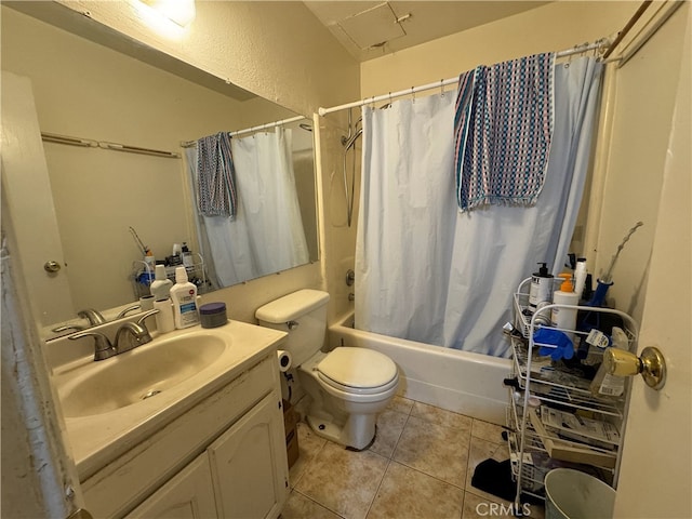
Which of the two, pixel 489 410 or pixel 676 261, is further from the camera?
pixel 489 410

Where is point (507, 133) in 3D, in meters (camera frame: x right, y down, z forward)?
(0.78, -0.60, 1.34)

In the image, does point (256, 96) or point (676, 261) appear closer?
point (676, 261)

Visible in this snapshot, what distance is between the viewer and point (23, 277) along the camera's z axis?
0.26 meters

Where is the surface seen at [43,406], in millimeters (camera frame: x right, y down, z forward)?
(-287, 139, 266)

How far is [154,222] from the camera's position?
39.6 inches

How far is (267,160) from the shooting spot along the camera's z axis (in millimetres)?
1509

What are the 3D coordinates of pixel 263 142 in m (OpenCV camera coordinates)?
(-0.43, -0.61, 1.46)

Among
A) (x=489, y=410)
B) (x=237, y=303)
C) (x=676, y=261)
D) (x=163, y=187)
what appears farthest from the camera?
(x=489, y=410)

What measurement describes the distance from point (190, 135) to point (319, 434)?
157 cm

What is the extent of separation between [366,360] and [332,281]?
0.66 meters

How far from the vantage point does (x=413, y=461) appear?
1.35 m

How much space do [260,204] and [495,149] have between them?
4.01 ft

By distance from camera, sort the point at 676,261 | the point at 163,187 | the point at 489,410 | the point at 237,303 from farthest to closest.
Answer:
the point at 489,410 → the point at 237,303 → the point at 163,187 → the point at 676,261

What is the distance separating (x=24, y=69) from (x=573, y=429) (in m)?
1.99

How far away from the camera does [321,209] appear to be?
1.81 m

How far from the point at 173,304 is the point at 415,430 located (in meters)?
1.37

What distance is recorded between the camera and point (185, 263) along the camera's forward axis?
1.10m

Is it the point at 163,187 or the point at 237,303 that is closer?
the point at 163,187

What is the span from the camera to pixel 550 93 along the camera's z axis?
1.26 m

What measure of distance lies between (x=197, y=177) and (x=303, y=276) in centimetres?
80

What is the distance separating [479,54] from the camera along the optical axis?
183 cm

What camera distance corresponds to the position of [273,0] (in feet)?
4.47
